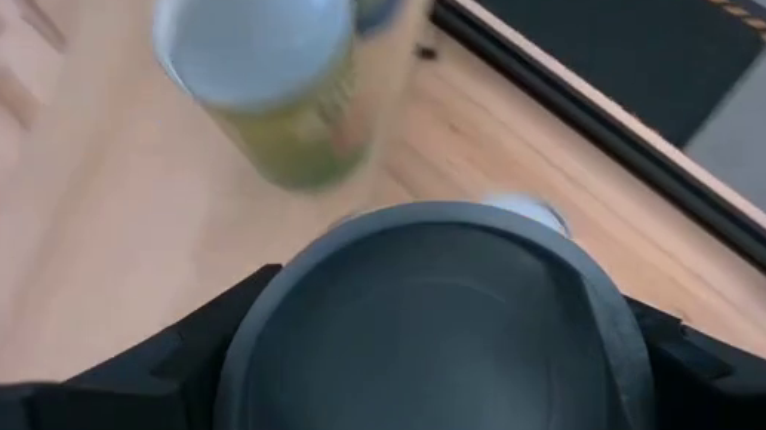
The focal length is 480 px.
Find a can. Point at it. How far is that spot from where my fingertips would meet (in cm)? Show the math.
Where the fingertips would meet: pixel (417, 282), depth ~ 10.9 cm
Can: pixel (254, 6), depth ~ 16.0 cm
Ahead = object depth - fingertip depth = 16.0 - 10.9 = 5.1 cm
Right of the fingertips ~ -5.0 cm
Down from the fingertips ~ -8.3 cm
Total distance = sqrt(ahead**2 + right**2 + down**2) = sqrt(5.1**2 + (-5.0)**2 + (-8.3)**2) = 10.9 cm
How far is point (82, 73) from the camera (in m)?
0.272
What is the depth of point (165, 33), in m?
0.158
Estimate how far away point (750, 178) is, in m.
1.213
